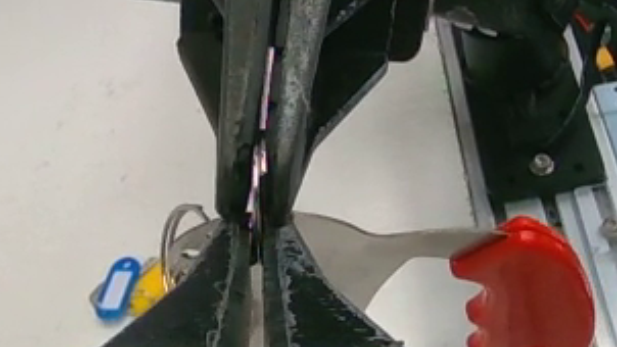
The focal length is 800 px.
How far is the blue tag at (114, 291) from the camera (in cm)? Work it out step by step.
Actual size ≈ 4.3 cm
Edge pixels: (104, 319), (127, 258)
Apparent size = √((127 − 104)² + (319 − 258)²) = 65 px
Distance from the camera = focal length × actual size ÷ apparent size = 800 × 4.3 ÷ 65 = 52.9 cm
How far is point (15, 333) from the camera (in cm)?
53.7
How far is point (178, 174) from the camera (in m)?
0.57
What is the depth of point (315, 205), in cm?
52.3
